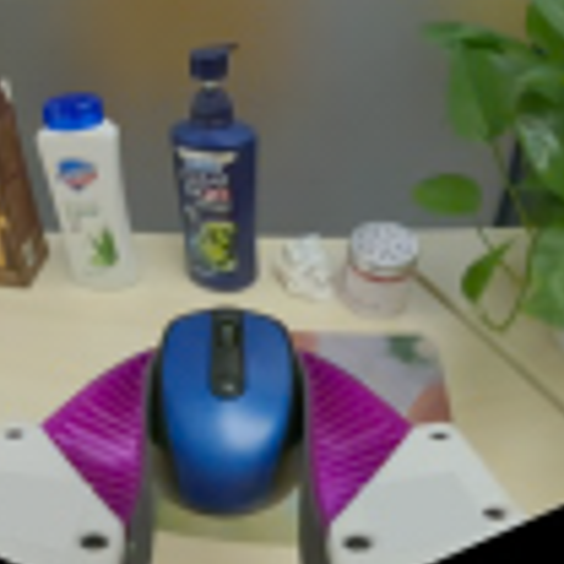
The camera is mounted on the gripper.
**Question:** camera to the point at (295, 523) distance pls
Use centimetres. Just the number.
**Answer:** 31.0

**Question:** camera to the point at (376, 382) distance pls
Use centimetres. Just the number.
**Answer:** 40.7

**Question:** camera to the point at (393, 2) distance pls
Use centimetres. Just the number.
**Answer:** 47.0

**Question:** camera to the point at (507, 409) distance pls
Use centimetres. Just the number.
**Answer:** 38.0

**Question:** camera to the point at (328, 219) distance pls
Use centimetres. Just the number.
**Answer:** 67.0

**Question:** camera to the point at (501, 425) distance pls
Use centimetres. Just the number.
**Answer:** 36.8

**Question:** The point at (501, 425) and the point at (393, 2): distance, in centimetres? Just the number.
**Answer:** 46.1

